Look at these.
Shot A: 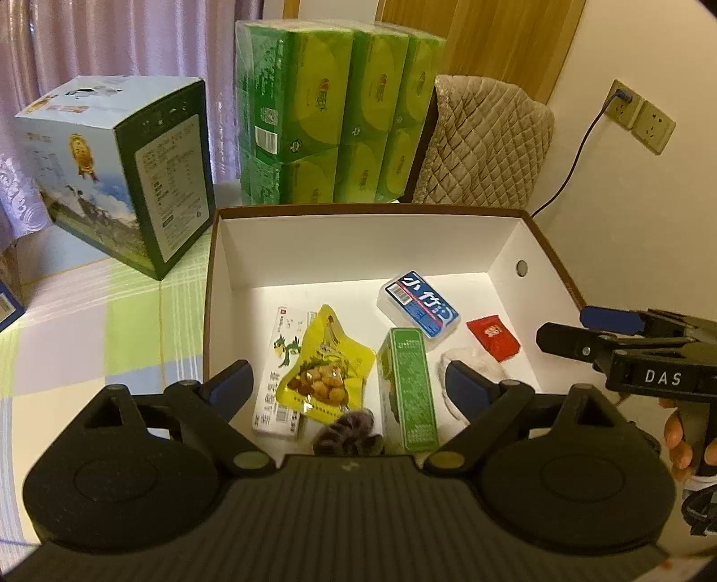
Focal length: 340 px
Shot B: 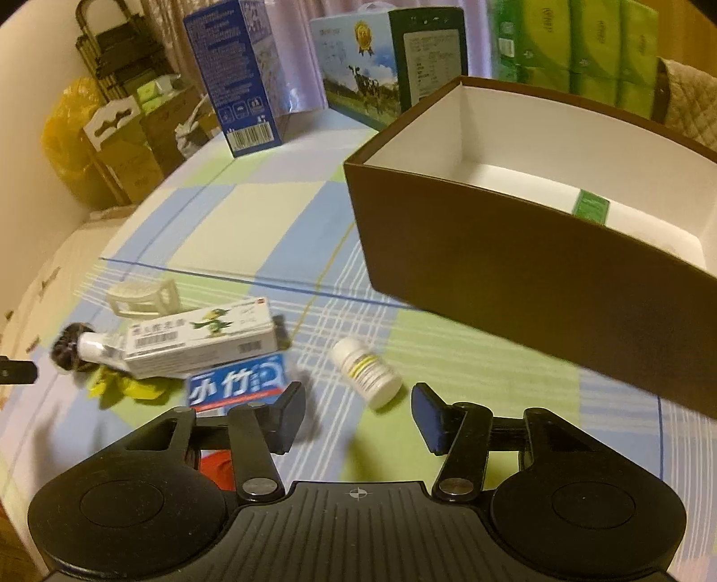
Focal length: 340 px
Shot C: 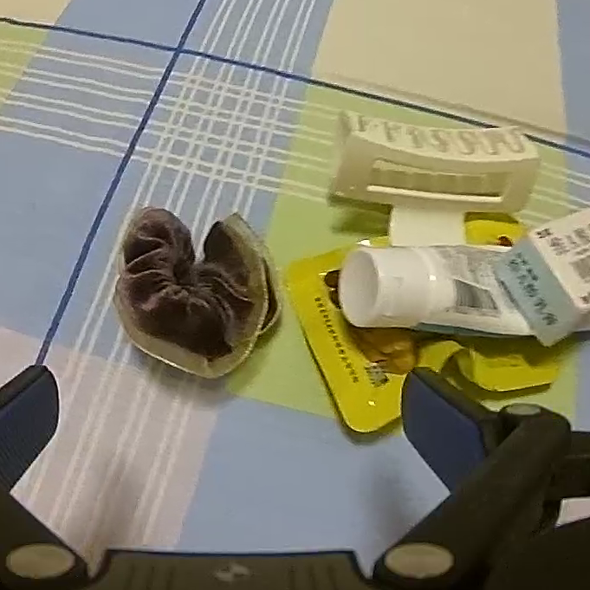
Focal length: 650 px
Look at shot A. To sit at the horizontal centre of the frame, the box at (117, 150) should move right.
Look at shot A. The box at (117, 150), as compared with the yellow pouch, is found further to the left in the image.
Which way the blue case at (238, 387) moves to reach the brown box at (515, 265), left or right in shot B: right.
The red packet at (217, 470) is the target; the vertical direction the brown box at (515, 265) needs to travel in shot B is down.
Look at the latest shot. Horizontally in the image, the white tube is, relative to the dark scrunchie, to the right.
